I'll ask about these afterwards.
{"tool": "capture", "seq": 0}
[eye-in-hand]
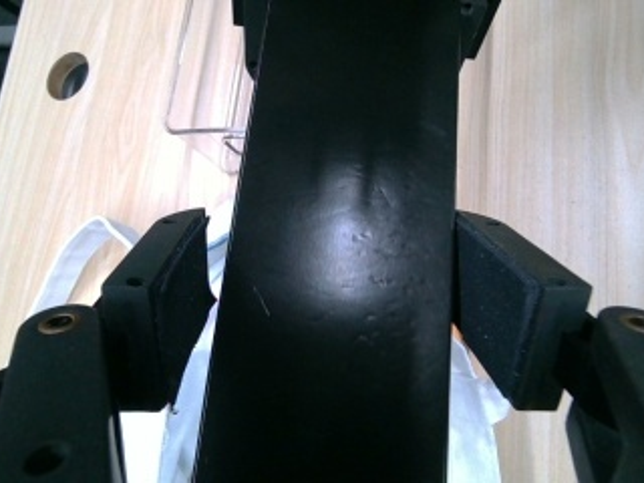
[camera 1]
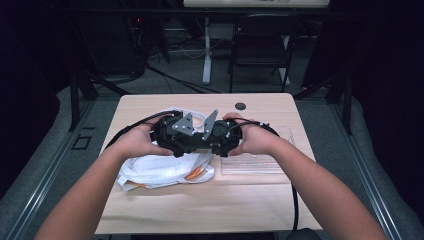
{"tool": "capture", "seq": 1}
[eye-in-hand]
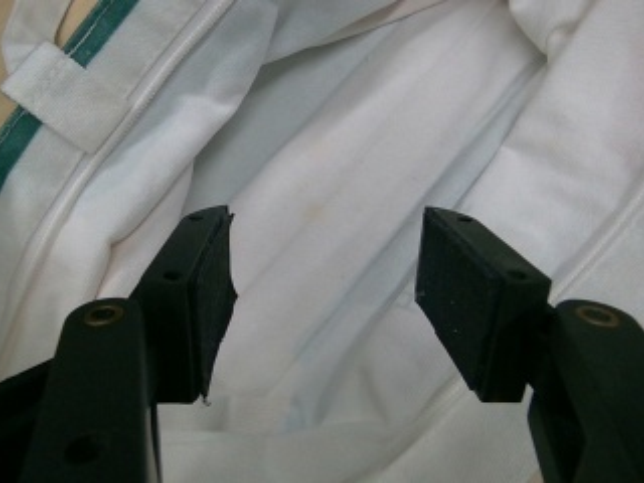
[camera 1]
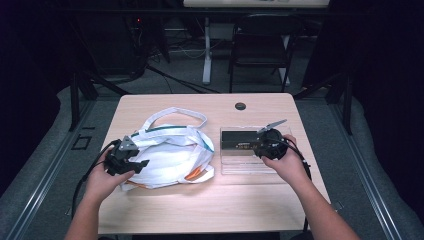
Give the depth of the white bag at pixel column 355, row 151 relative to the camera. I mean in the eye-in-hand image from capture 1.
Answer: About 20.4 centimeters
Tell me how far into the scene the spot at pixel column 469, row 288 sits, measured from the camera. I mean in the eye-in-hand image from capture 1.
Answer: About 8.8 centimeters
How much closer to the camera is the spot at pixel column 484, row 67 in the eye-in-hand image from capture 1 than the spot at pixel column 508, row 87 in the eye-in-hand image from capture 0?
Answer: 8.1 centimeters
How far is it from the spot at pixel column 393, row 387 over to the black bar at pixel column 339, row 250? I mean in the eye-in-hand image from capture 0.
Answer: About 2.7 centimeters
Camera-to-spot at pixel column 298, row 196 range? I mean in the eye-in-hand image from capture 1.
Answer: About 20.0 centimeters
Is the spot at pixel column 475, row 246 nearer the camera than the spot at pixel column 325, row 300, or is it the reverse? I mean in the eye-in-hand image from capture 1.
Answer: The spot at pixel column 475, row 246
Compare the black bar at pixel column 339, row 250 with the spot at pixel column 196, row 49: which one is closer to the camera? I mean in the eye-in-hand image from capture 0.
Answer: The black bar at pixel column 339, row 250
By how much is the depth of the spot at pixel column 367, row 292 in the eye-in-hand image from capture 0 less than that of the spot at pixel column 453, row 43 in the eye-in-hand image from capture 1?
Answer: 13.4 centimeters
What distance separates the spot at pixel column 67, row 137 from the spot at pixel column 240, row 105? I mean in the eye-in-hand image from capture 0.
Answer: About 17.4 centimeters
